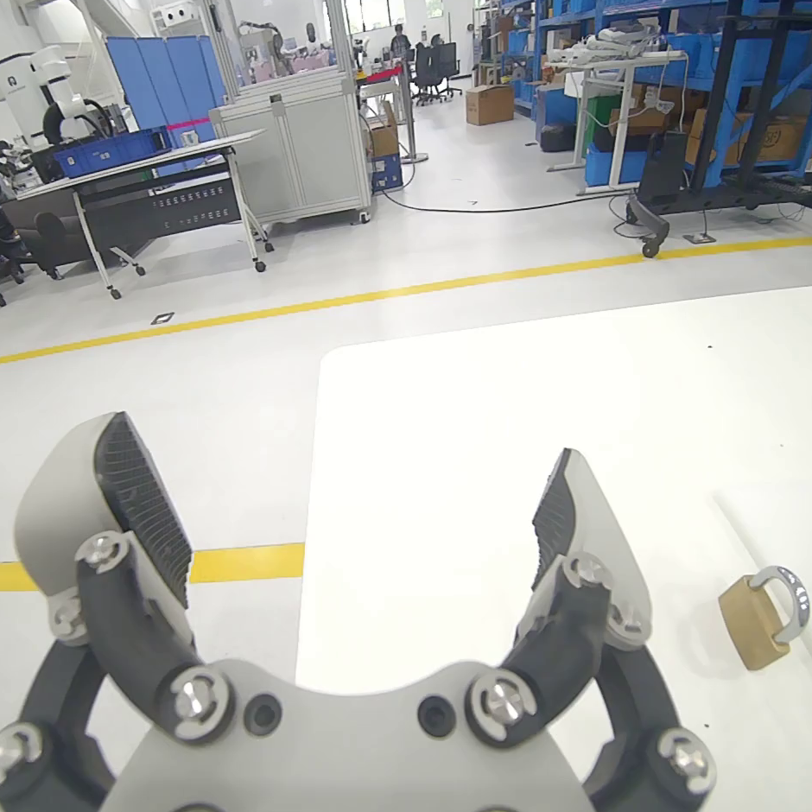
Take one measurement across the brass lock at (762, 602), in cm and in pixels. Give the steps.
Physical span ~ 4.3 cm
Edges: (750, 575), (786, 654)
Span in pixels = sqrt((786 - 750)**2 + (654 - 575)**2) = 87 px
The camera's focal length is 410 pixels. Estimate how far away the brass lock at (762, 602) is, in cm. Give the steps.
Depth = focal length * physical span / span in pixels = 410 * 4.3 / 87 = 20.3 cm
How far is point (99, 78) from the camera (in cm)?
361.2
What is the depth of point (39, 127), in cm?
279.6
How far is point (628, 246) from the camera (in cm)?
203.1
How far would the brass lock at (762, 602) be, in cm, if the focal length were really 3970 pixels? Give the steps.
Depth = focal length * physical span / span in pixels = 3970 * 4.3 / 87 = 196.2 cm
